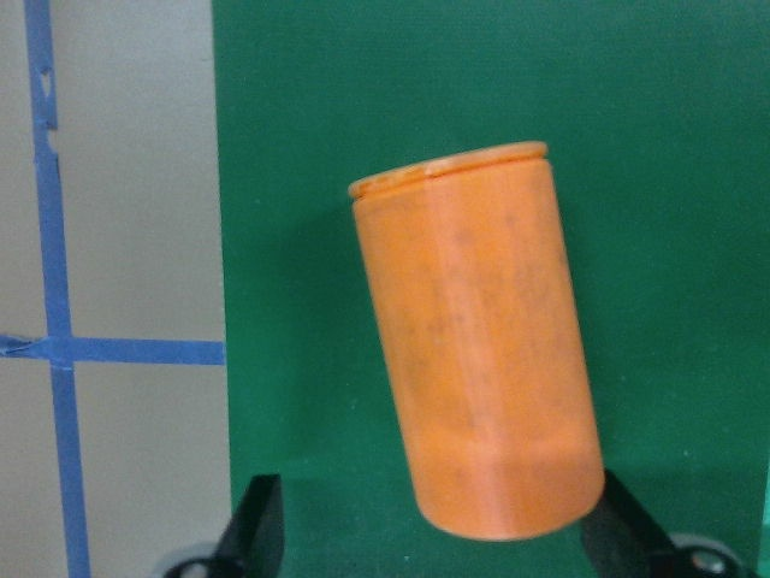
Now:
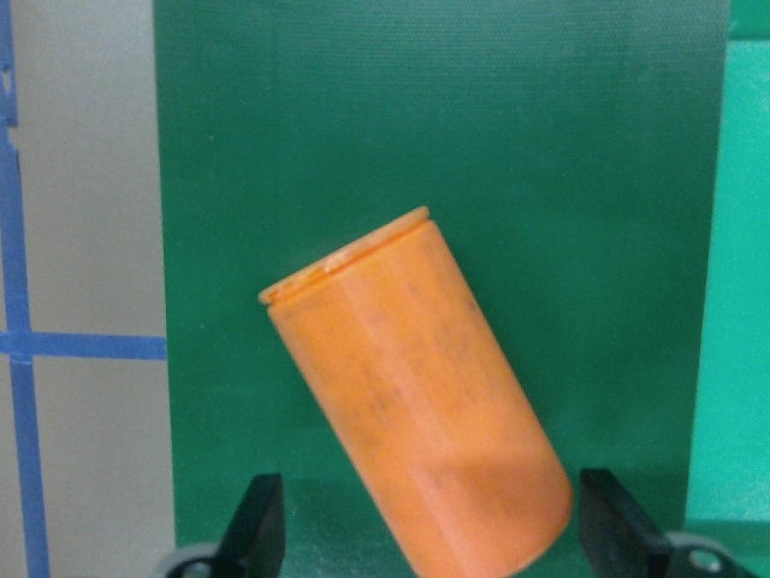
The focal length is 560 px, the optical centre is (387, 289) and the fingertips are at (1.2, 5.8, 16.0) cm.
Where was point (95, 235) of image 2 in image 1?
[137, 238]
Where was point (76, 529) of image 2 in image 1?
[116, 535]
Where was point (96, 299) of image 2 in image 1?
[139, 303]
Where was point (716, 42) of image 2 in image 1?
out of view
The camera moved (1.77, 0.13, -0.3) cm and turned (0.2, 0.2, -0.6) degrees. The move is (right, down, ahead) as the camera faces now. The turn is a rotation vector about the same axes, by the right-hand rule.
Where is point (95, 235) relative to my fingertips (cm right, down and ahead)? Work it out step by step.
Match in image 1: (137, 238)
Lens distortion: small
Corrected for the turn = (137, 238) rotated by (-0.2, -0.2, 0.6) degrees = (135, 237)
Shift in x = 135 − 95 = 40 px
Pixels from centre = 135 − 387 = -252 px
Depth = (focal length × move right − pixels from centre × move ahead) / shift = (560 × 1.77 − (-252) × (-0.3)) / 40 = (991.2 − 75.6) / 40 = 915.6 / 40 = 22.9 cm
Right of the camera = (x − centre x) × depth / focal length = (95 − 387) × 22.9 / 560 = -11.9 cm
Down from the camera = (y − centre y) × depth / focal length = (235 − 289) × 22.9 / 560 = -2.2 cm
From the fingertips = (right, down, depth) − fingertips = (-11.9, -2.2, 22.9) − (1.2, 5.8, 16.0) = (-13.1, -8.0, 6.9) cm
Is that point where the fingertips would close? no
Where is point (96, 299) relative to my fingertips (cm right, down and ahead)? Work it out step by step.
Match in image 1: (139, 303)
Lens distortion: small
Corrected for the turn = (139, 303) rotated by (-0.2, -0.2, 0.6) degrees = (136, 302)
Shift in x = 136 − 96 = 40 px
Pixels from centre = 136 − 387 = -251 px
Depth = (focal length × move right − pixels from centre × move ahead) / shift = (560 × 1.77 − (-251) × (-0.3)) / 40 = (991.2 − 75.3) / 40 = 915.9 / 40 = 22.9 cm
Right of the camera = (x − centre x) × depth / focal length = (96 − 387) × 22.9 / 560 = -11.9 cm
Down from the camera = (y − centre y) × depth / focal length = (299 − 289) × 22.9 / 560 = 0.4 cm
From the fingertips = (right, down, depth) − fingertips = (-11.9, 0.4, 22.9) − (1.2, 5.8, 16.0) = (-13.1, -5.4, 6.9) cm
Is that point where the fingertips would close? no
